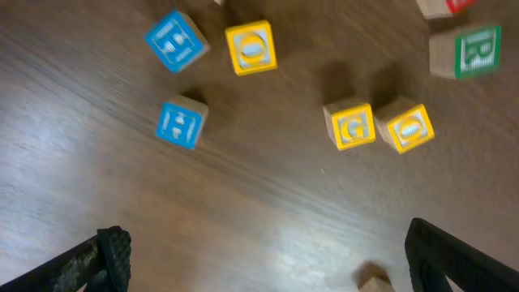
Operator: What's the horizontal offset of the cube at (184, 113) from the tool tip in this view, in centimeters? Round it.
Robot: Left by 6 cm.
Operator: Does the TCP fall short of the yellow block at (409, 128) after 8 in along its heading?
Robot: No.
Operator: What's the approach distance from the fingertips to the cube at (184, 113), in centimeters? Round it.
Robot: Around 12 cm.
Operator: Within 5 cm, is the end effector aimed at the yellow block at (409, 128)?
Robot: No.
